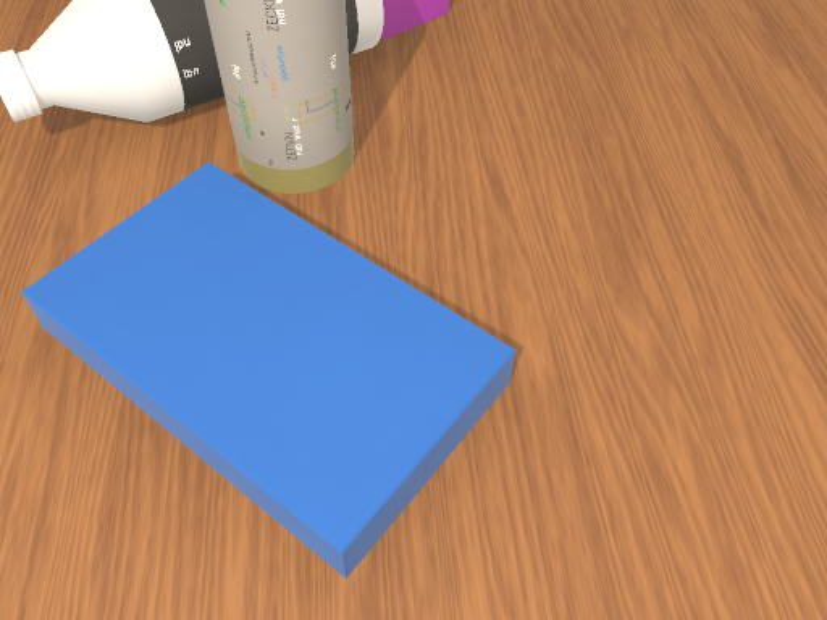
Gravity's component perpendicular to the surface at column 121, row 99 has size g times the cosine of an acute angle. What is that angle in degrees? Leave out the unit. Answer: 81
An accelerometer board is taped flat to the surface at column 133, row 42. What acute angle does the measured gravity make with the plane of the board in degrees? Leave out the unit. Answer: 37
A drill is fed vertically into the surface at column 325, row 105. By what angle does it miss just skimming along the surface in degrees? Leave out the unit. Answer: 0
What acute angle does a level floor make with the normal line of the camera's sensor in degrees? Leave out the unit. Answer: 52
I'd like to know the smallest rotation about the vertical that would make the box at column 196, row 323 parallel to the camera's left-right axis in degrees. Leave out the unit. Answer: 38
